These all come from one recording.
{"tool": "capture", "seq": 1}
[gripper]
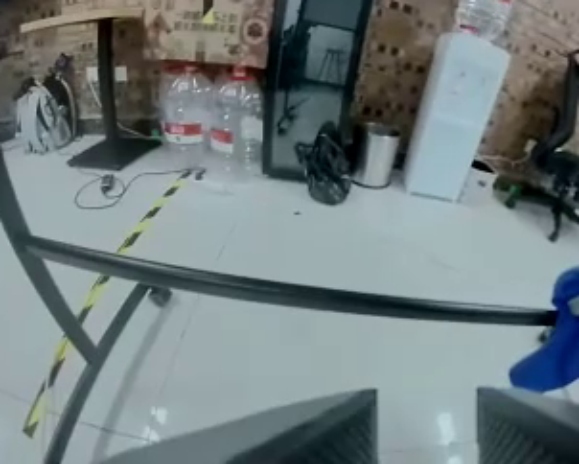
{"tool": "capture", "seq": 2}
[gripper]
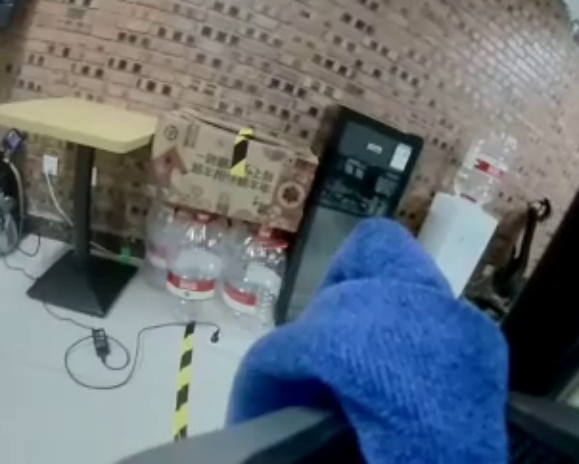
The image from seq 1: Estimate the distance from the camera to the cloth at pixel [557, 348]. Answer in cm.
approximately 28.4 cm
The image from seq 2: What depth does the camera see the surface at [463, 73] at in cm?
approximately 135.0 cm
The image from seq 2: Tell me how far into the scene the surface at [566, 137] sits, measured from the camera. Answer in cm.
approximately 148.3 cm
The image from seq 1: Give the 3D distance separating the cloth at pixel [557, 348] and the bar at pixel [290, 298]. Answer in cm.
approximately 39.7 cm
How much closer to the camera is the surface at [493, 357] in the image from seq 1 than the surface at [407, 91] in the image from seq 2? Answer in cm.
77.5 cm
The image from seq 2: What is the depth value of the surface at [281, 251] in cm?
approximately 126.2 cm
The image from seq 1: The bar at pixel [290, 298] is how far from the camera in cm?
approximately 34.7 cm
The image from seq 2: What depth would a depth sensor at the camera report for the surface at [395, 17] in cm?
approximately 125.5 cm
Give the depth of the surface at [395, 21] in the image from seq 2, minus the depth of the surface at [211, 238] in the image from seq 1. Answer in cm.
17.0 cm
